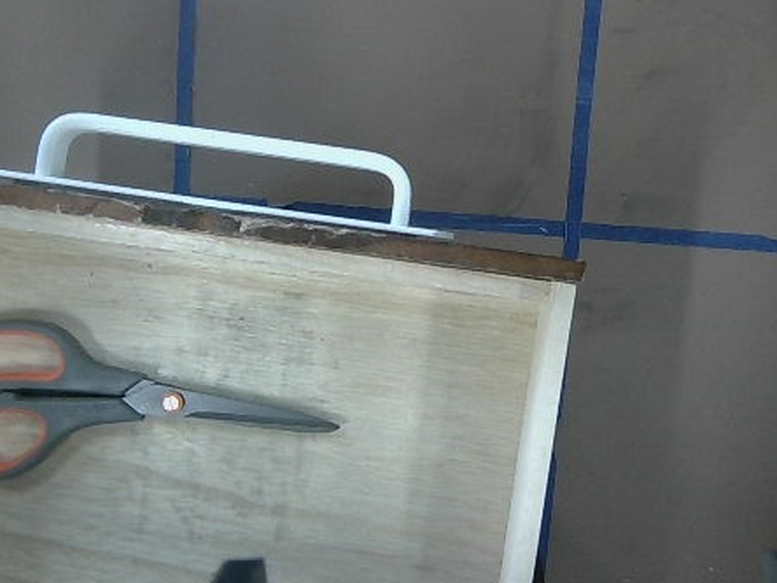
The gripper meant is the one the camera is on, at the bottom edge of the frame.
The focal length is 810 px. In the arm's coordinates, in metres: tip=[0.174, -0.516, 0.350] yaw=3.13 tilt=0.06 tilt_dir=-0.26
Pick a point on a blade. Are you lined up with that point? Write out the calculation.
Blade: at (154, 400)
Spot straight below the gripper: (500, 357)
Offset right in the image ≈ -0.164 m
Offset up in the image ≈ -0.017 m
Image right, in the arm's axes = (cos(yaw), sin(yaw)) = (cos(3.13), sin(3.13)) = (-1.000, 0.012)
Image up, in the arm's axes = (-sin(yaw), cos(yaw)) = (-0.012, -1.000)
Move = offset right · image right + offset up · image up = -0.164 · (-1.000, 0.012) + (-0.017) · (-0.012, -1.000) = (0.164, 0.015) m
New position = tip + move = (0.174, -0.516) + (0.164, 0.015) = (0.338, -0.501) m
Length of the move = √(0.164² + 0.015²) = 0.165 m
Lined up (within 0.02 m)? 0.165 ≥ 0.02, so no
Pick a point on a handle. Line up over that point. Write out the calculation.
Handle: at (65, 128)
Spot straight below the gripper: (500, 357)
Offset right in the image ≈ -0.189 m
Offset up in the image ≈ 0.109 m
Image right, in the arm's axes = (cos(yaw), sin(yaw)) = (cos(3.13), sin(3.13)) = (-1.000, 0.012)
Image up, in the arm's axes = (-sin(yaw), cos(yaw)) = (-0.012, -1.000)
Move = offset right · image right + offset up · image up = -0.189 · (-1.000, 0.012) + 0.109 · (-0.012, -1.000) = (0.188, -0.111) m
New position = tip + move = (0.174, -0.516) + (0.188, -0.111) = (0.362, -0.627) m
Length of the move = √(0.188² + (-0.111)²) = 0.218 m
Lined up already (within 0.02 m)? 0.218 ≥ 0.02, so no
